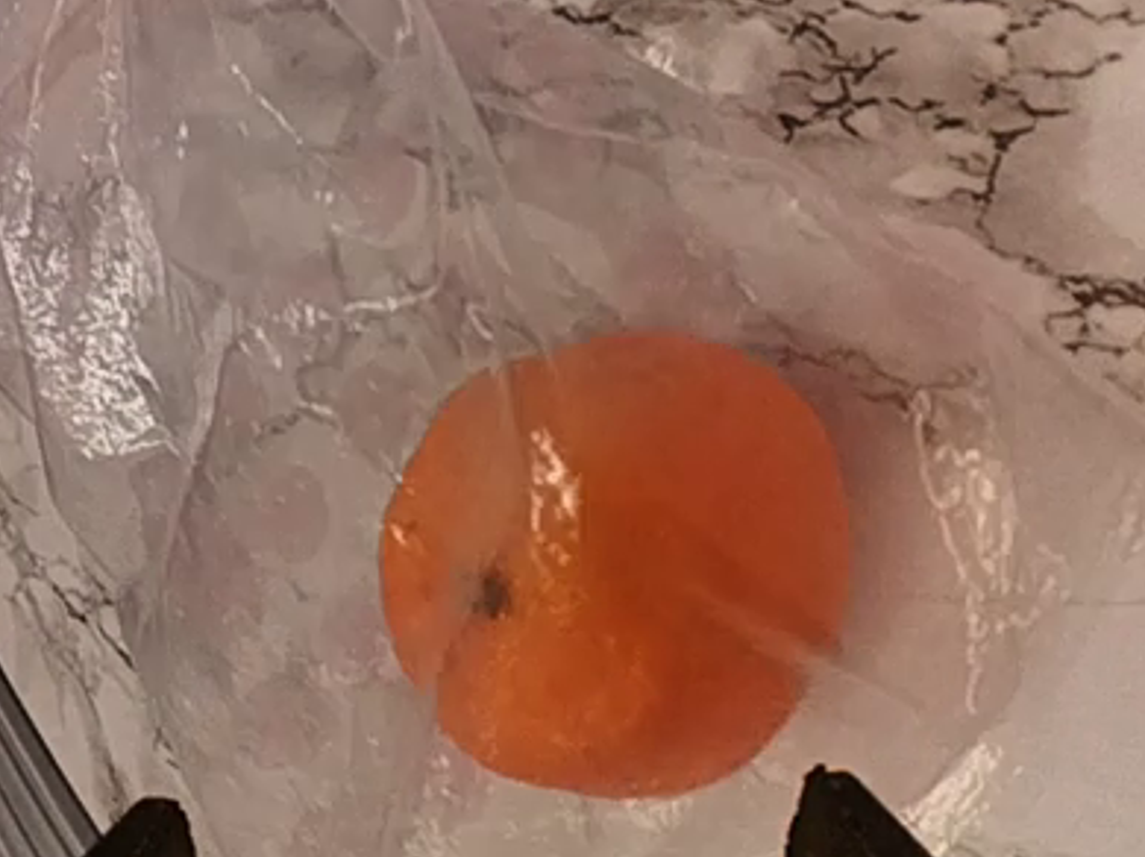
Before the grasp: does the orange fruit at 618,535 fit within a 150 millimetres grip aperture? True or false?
True

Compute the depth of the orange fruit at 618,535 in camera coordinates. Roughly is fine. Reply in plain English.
The estimated depth of the orange fruit at 618,535 from the camera is 131 millimetres.

